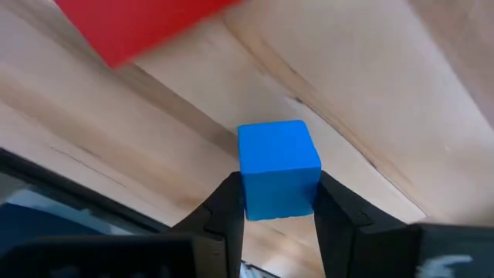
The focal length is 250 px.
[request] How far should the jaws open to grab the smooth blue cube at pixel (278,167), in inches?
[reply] approximately 1.1 inches
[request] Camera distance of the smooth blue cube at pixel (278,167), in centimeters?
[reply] approximately 8.9 centimeters
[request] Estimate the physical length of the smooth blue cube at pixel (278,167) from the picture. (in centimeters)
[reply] approximately 4.1 centimeters
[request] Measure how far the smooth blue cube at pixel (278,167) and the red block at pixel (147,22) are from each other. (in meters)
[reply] approximately 0.067 meters
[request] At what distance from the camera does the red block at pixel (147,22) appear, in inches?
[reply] approximately 3.3 inches
